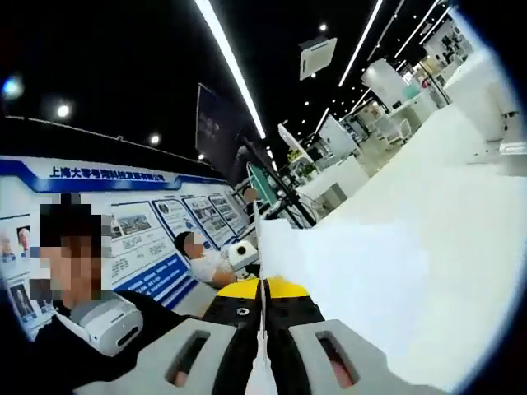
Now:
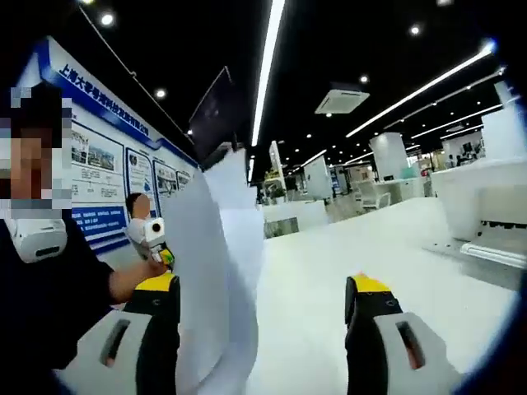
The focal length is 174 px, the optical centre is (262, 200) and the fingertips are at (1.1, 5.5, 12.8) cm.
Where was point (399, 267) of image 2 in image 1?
[456, 190]
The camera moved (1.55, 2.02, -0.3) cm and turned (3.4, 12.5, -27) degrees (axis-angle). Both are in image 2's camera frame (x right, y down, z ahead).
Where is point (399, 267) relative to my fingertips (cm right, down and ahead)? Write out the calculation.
Match in image 1: (456, 190)
Lens distortion: too large to triangulate
Depth by eye: about 20.9 cm
Right of the camera: about 23.1 cm
Down from the camera: about 11.3 cm
Offset = (right, down, depth) - fingertips = (23.1, 11.3, 20.9) - (1.1, 5.5, 12.8) = (22.0, 5.8, 8.1) cm
Between the fingers? no
